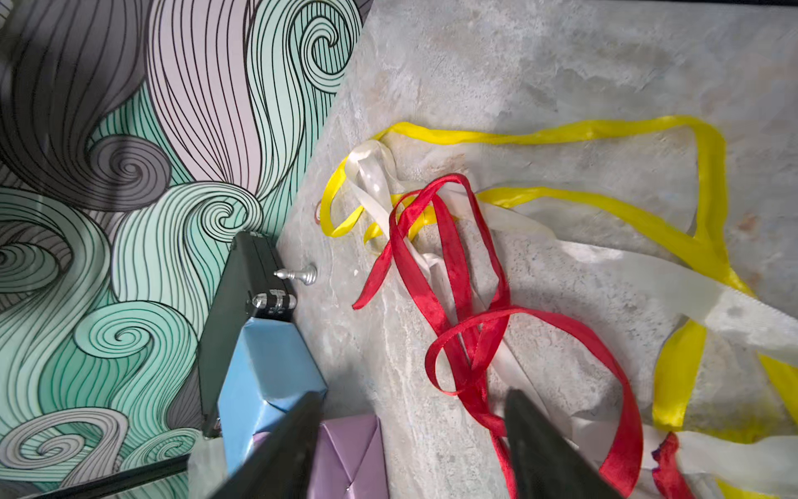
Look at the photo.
Relative to the gripper, the red ribbon at (469, 361) is on the right.
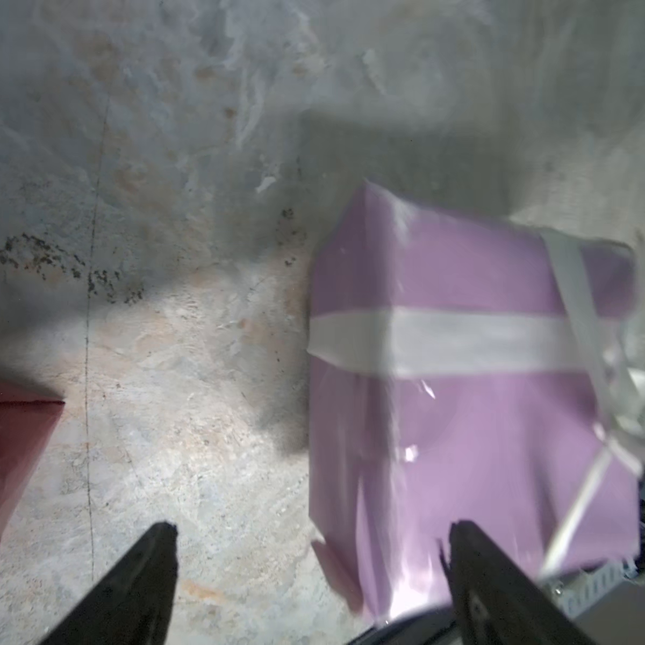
Relative to the gripper, the lilac gift box at (453, 395) is on the right.
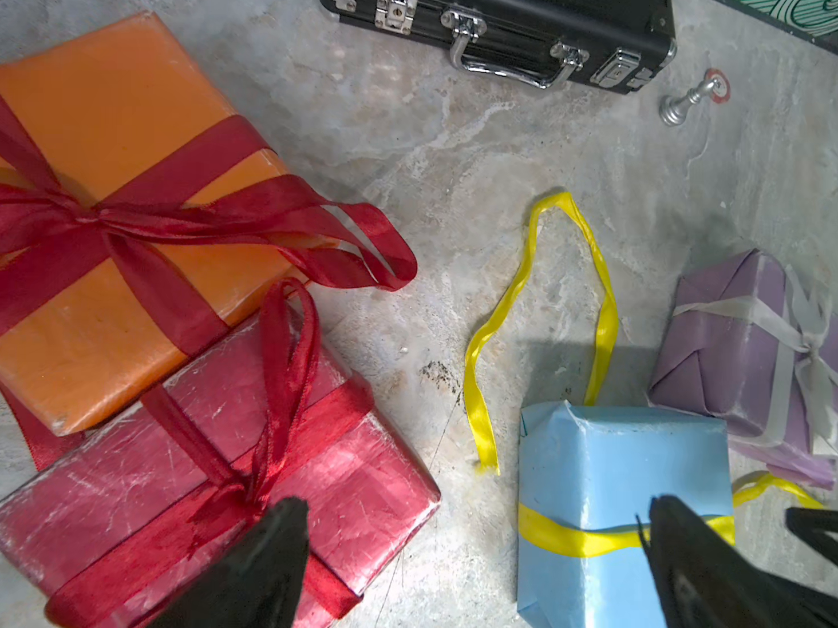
Relative to the gripper, the light blue box at (600, 457) is on the right.
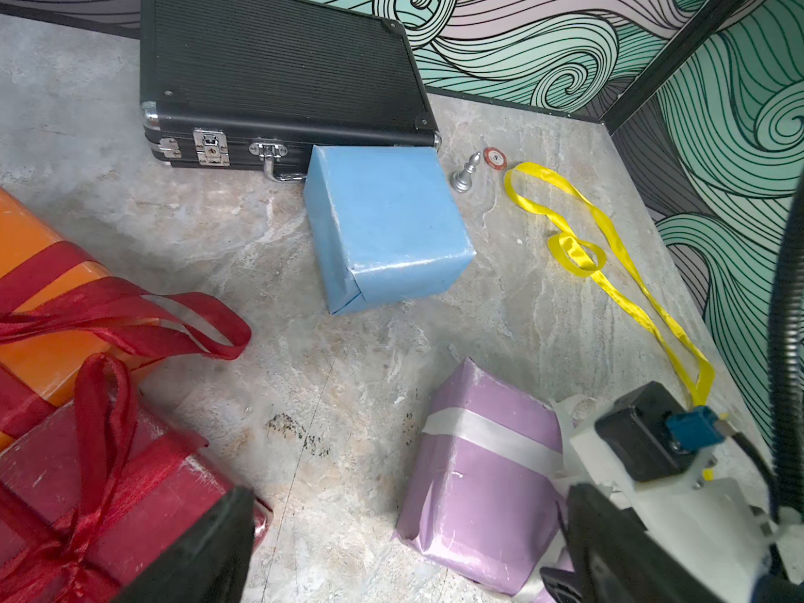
Relative to the gripper, the lilac gift box at (480, 505) is on the right.
